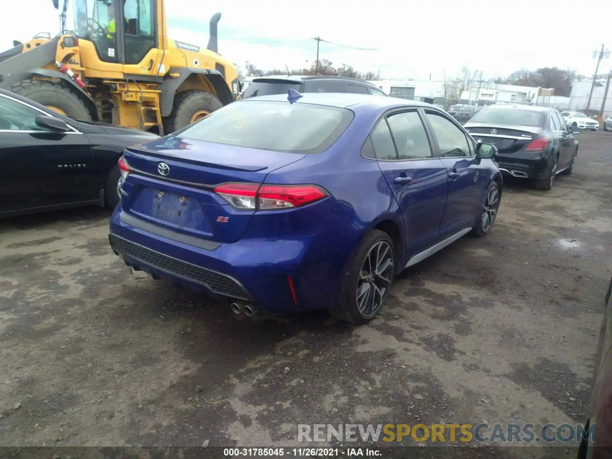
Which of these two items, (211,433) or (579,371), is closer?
(211,433)

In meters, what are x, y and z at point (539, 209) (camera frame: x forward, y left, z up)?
(7.41, -3.67, 0.32)

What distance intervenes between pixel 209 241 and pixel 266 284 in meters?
0.44

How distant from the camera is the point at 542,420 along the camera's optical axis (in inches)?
102

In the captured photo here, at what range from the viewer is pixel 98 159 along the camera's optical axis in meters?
5.43

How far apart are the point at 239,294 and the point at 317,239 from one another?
0.56 metres

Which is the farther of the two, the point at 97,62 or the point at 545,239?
the point at 97,62

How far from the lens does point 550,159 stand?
27.4 ft

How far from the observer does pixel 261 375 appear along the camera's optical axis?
2.84 m

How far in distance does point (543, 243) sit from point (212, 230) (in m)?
4.44

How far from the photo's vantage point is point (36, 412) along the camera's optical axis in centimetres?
247

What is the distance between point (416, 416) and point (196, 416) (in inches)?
46.5

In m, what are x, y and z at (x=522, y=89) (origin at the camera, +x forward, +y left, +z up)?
(67.19, -30.89, 19.91)

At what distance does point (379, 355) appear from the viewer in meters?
3.11

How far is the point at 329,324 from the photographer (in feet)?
11.4

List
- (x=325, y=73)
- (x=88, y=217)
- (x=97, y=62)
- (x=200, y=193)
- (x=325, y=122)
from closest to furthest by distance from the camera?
(x=200, y=193)
(x=325, y=122)
(x=88, y=217)
(x=97, y=62)
(x=325, y=73)

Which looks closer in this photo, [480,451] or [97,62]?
[480,451]

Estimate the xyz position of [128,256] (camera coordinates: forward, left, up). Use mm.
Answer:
(3262, 1229, -188)

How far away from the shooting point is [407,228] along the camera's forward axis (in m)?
3.67

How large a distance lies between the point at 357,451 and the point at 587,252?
14.3 feet

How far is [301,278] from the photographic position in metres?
2.82

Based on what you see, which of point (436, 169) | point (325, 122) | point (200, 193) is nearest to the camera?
point (200, 193)

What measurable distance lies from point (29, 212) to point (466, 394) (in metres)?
4.63
